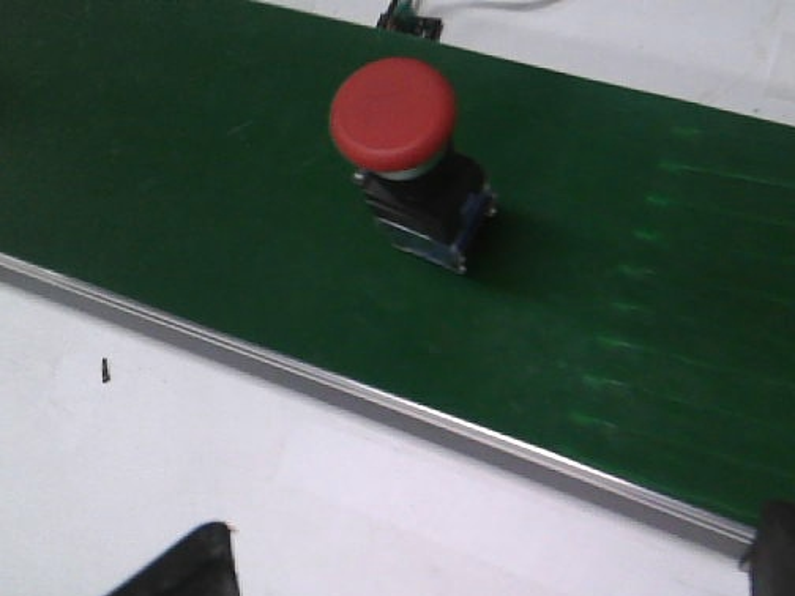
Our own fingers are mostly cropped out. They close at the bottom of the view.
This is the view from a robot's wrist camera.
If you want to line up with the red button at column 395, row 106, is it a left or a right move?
left
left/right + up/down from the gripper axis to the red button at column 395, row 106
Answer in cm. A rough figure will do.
left 3, then up 6
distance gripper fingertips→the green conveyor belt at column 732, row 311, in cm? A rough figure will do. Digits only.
18
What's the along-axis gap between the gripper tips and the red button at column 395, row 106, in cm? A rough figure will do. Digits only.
13
